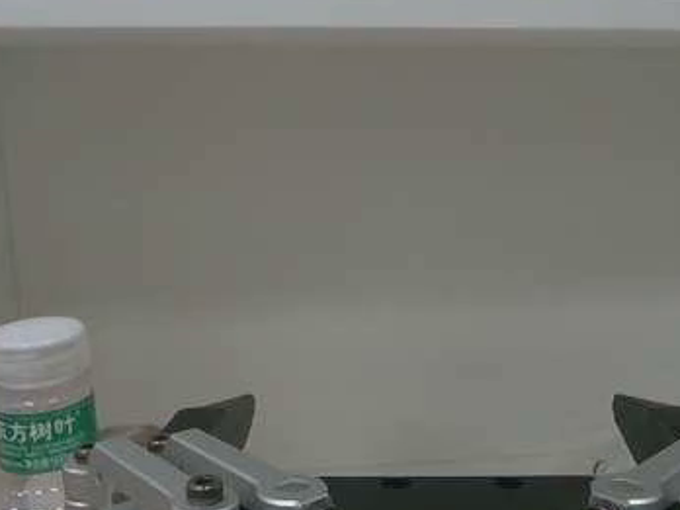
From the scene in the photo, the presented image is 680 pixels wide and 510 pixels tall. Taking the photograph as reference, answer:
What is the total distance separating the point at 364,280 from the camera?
1.911 ft

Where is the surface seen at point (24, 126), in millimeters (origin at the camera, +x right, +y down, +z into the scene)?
(-216, -89, 543)

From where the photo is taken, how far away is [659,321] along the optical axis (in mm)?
604

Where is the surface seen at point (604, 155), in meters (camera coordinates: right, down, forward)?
(0.201, -0.076, 0.571)

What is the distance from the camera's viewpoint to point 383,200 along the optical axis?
0.57m

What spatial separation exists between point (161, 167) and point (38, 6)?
0.840 ft

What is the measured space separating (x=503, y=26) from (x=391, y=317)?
1.022 feet

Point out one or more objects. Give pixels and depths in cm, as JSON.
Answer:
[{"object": "green label", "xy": [43, 436], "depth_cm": 32.6}]

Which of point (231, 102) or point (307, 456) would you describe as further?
point (307, 456)

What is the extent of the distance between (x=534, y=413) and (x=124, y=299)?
0.33 metres

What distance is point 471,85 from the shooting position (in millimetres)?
554

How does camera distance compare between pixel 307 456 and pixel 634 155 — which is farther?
pixel 307 456

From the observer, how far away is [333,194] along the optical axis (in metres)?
0.57

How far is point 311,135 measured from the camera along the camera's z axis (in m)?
0.56

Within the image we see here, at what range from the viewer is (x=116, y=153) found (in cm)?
55.1

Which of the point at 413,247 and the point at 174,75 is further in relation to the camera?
the point at 413,247

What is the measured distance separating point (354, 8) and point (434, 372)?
356 millimetres

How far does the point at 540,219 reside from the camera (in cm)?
57.9
